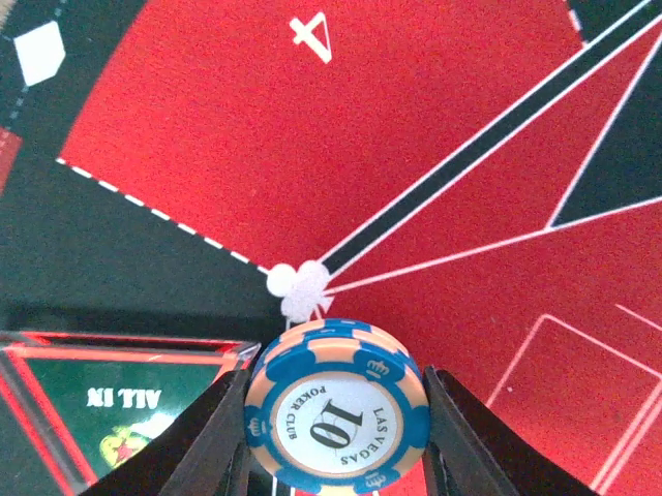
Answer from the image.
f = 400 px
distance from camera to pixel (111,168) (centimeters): 10.2
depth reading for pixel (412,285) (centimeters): 10.1
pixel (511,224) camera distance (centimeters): 9.9
